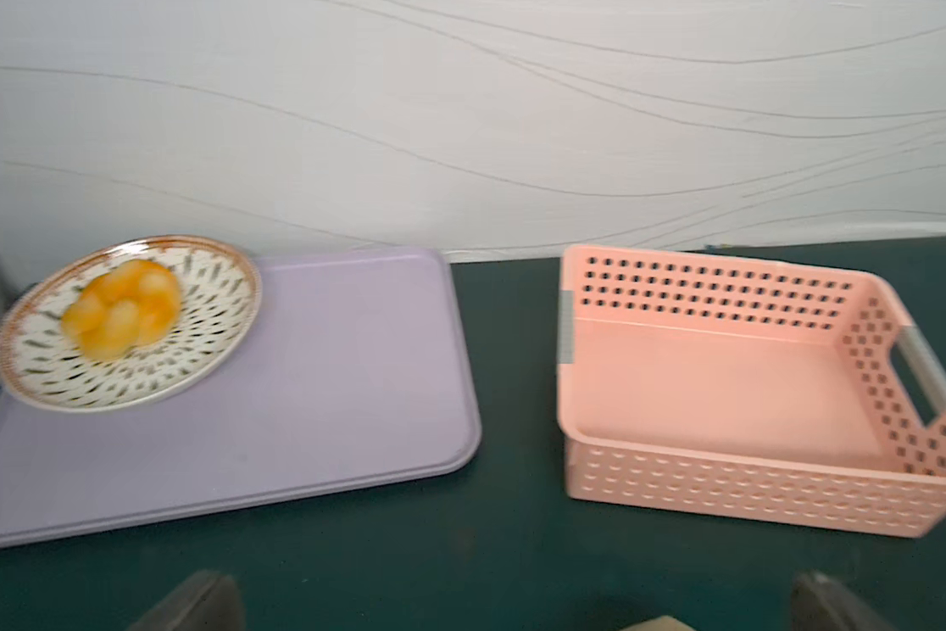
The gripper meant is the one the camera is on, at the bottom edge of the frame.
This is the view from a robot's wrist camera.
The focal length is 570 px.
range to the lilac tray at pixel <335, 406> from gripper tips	0.417 meters.
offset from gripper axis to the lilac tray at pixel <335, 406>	Left 0.148 meters and down 0.214 meters.
